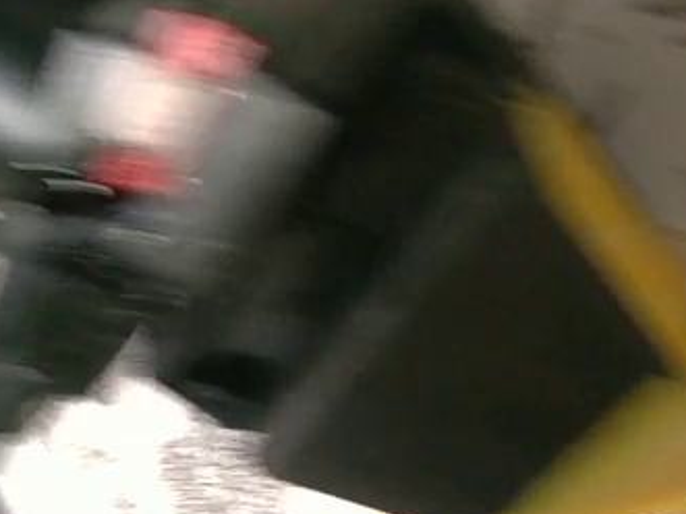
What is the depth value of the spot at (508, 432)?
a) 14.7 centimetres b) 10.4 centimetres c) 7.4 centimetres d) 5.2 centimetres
b
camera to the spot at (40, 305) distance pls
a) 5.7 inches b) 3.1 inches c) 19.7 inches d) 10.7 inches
b
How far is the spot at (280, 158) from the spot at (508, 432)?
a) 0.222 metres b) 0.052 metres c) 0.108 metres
b
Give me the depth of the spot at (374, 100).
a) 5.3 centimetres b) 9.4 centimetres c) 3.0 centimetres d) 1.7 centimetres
b
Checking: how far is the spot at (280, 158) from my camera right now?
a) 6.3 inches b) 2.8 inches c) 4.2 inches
b
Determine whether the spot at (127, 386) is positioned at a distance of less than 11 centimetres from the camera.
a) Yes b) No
b
